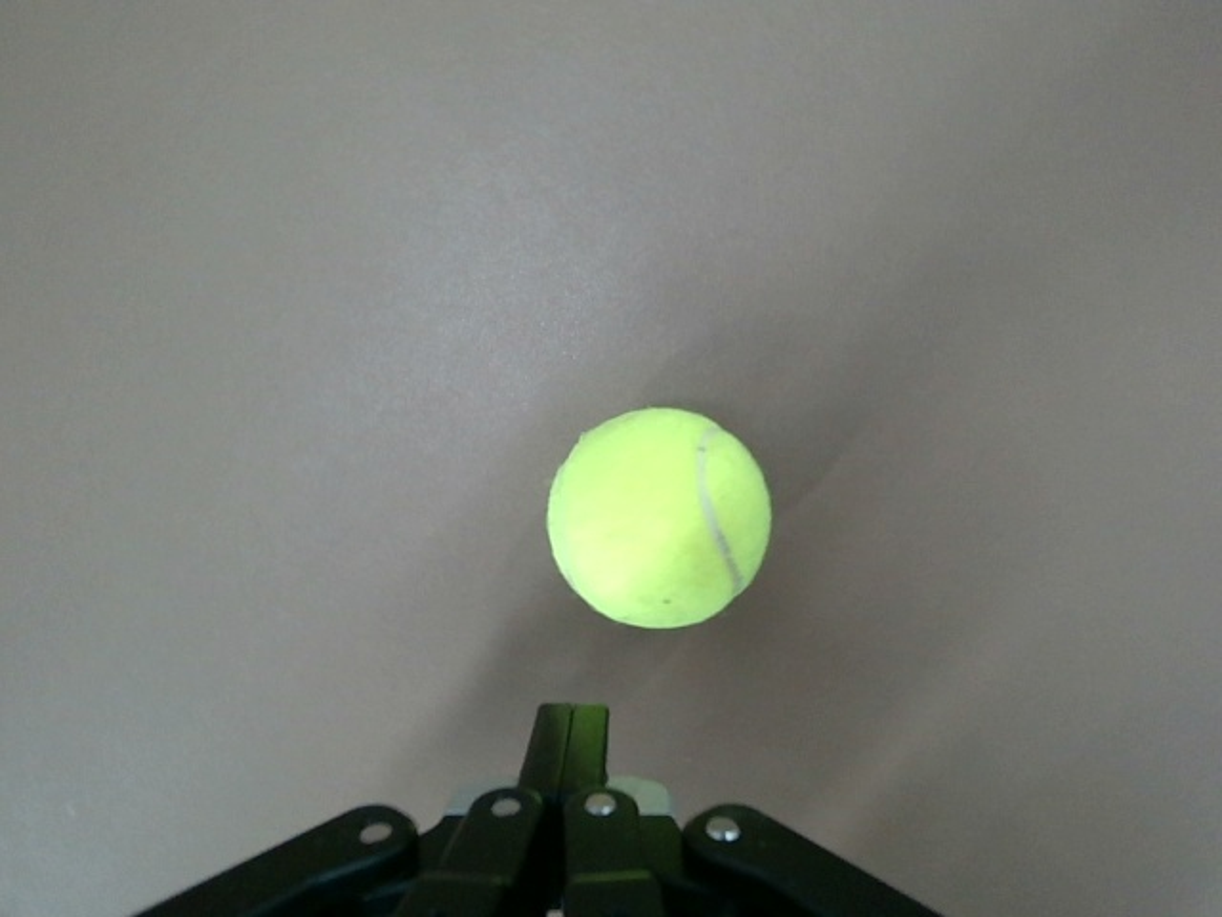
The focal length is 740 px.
Does the width of the tennis ball exceed 4 centimetres? True or false?
True
How far does the camera sit from the tennis ball?
20.1 centimetres
